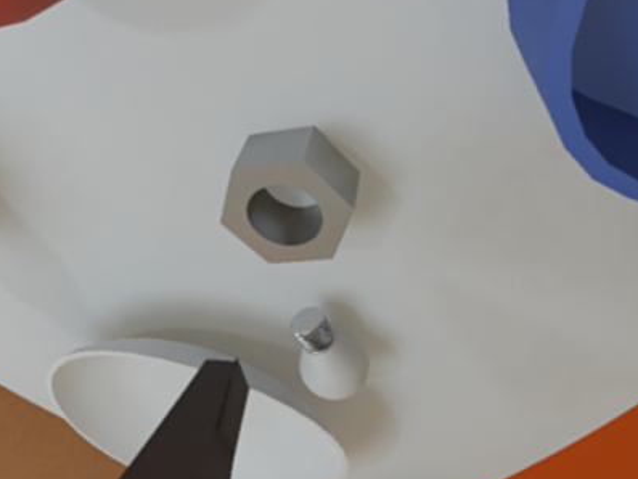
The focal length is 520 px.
Can you tell how far the nut at pixel <278, 219> is from the camera? Tell me briefly.
Maybe 18 centimetres.

Can you tell how far the bowl at pixel <148, 389> is from the camera? Tell me briefly.
Maybe 29 centimetres.

Can you tell how far pixel <354, 380> is from the camera? Tell me briefly.
Maybe 21 centimetres.

Can you tell how far the bulb at pixel <330, 356> is from the camera? Tell me briefly.
Maybe 20 centimetres.

Can you tell how far pixel <45, 24> is from the camera? Tell me briefly.
Maybe 15 centimetres.

Can you tell how far pixel <116, 97> is from the camera? Tell me briefly.
Maybe 16 centimetres.

